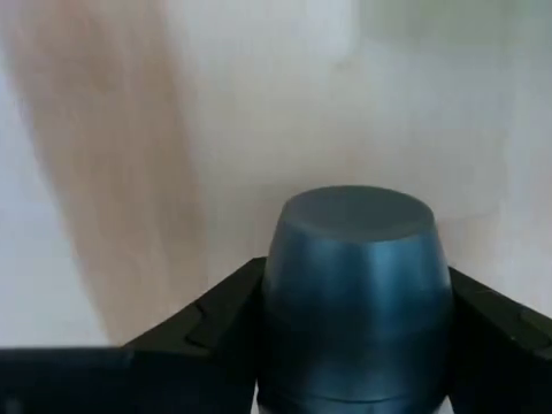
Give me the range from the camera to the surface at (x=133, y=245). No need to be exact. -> 12 centimetres
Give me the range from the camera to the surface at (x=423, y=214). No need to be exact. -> 8 centimetres
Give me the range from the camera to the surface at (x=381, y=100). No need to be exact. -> 11 centimetres
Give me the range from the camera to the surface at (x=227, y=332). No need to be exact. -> 7 centimetres
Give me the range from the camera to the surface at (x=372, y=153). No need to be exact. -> 11 centimetres
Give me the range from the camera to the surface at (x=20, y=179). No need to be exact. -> 11 centimetres
